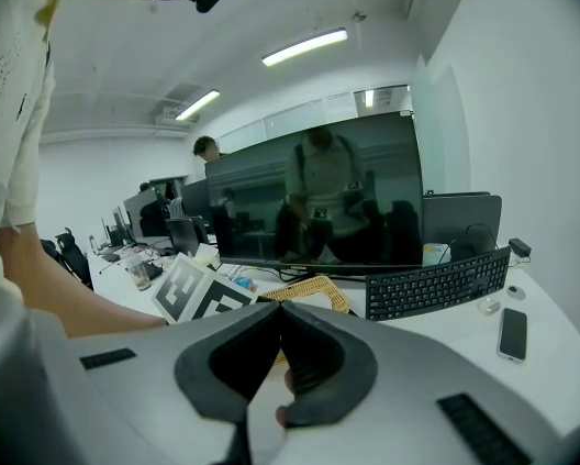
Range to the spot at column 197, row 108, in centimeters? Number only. 224.5
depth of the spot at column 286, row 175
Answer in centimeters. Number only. 40.3
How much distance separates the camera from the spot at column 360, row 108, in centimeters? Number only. 210.0
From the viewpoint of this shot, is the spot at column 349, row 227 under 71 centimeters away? Yes.
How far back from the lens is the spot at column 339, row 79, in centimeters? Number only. 190.1
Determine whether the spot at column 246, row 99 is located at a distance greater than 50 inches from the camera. Yes.
